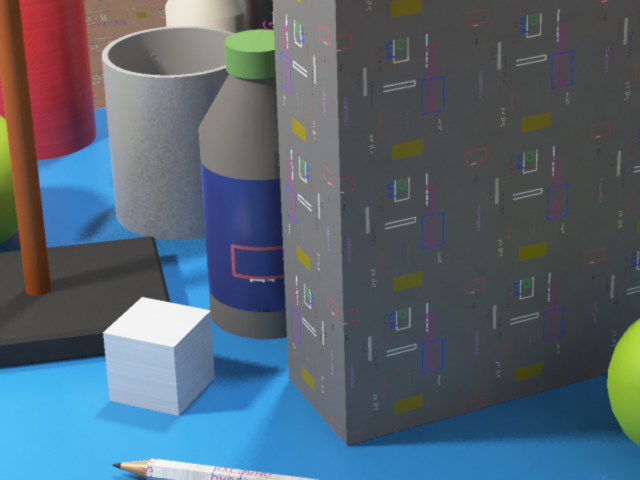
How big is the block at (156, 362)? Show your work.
True size ≈ 4.9 cm
Endpoints: (148, 408), (168, 303)
Size in the image = √((168 - 148)² + (408 - 303)²) = 107 px
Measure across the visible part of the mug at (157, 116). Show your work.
True size ≈ 11.7 cm
Endpoints: (140, 234), (170, 27)
Size in the image = √((170 - 140)² + (234 - 27)²) = 209 px
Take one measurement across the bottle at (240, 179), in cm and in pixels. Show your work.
True size ≈ 14.6 cm
Endpoints: (234, 34), (247, 337)
Size in the image = √((247 - 234)² + (337 - 34)²) = 303 px
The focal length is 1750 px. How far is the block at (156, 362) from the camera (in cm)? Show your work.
Distance from the camera = focal length × true size / size in the image = 1750 × 4.9 / 107 = 80.1 cm
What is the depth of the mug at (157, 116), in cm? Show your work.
Distance from the camera = focal length × true size / size in the image = 1750 × 11.7 / 209 = 98.0 cm
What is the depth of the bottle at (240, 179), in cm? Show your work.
Distance from the camera = focal length × true size / size in the image = 1750 × 14.6 / 303 = 84.3 cm
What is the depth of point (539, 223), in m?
0.75
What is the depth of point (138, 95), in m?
0.90
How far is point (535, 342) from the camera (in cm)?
77.1
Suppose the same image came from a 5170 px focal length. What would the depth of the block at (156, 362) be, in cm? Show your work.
Distance from the camera = focal length × true size / size in the image = 5170 × 4.9 / 107 = 236.8 cm
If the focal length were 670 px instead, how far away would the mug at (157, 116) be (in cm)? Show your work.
Distance from the camera = focal length × true size / size in the image = 670 × 11.7 / 209 = 37.5 cm
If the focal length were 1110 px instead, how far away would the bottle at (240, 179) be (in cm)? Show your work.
Distance from the camera = focal length × true size / size in the image = 1110 × 14.6 / 303 = 53.5 cm
